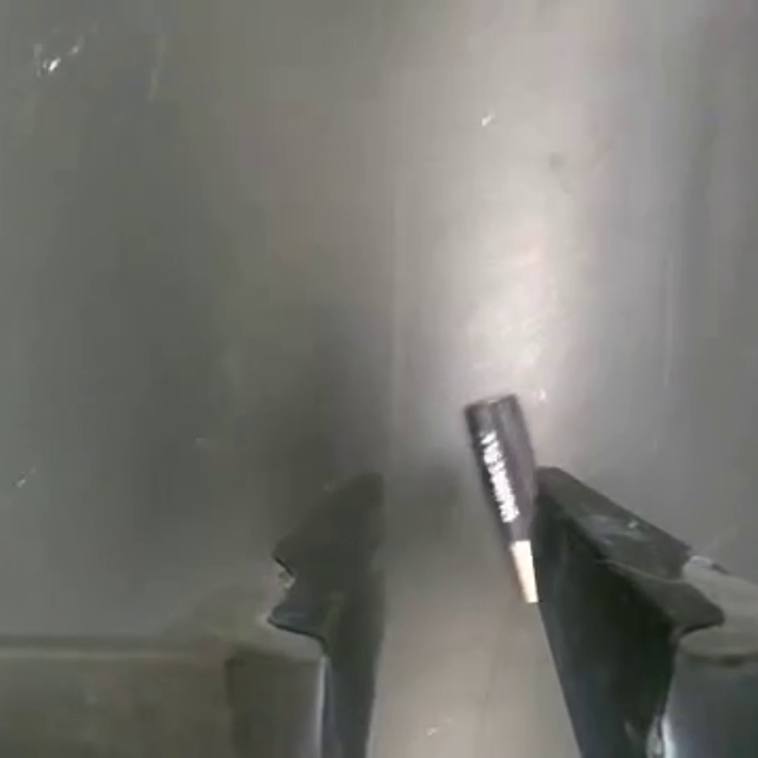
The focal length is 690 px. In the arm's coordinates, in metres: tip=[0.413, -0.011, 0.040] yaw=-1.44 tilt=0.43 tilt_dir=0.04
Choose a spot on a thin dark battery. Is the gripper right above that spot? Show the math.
Thin dark battery: at (502, 495)
Where the gripper would land: (430, 480)
Gap right in the image ≈ 0.016 m
Gap up in the image ≈ -0.004 m
Image right, in the arm's axes = (cos(yaw), sin(yaw)) = (cos(-1.44), sin(-1.44)) = (0.130, -0.991)
Image up, in the arm's axes = (-sin(yaw), cos(yaw)) = (0.991, 0.130)
Move = gap right × image right + gap up × image up = 0.016 × (0.130, -0.991) + (-0.004) × (0.991, 0.130) = (-0.002, -0.016) m
Goal = tip + move = (0.413, -0.011) + (-0.002, -0.016) = (0.411, -0.027) m
Distance to move = √((-0.002)² + (-0.016)²) = 0.016 m
Lined up (within 0.02 m)? 0.016 < 0.02, so yes
